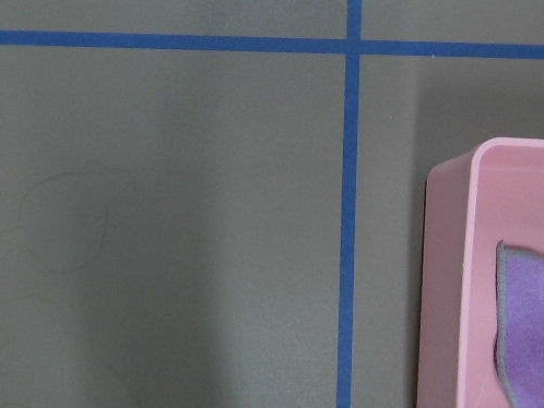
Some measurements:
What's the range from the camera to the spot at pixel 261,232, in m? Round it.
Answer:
around 0.35 m
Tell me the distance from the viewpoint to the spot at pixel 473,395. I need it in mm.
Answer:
around 356 mm
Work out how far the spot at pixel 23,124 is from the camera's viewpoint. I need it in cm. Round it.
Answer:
around 35 cm
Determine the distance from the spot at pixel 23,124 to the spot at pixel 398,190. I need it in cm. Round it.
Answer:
around 26 cm
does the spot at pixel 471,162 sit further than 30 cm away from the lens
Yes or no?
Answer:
no
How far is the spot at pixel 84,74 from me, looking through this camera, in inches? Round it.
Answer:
around 14 in
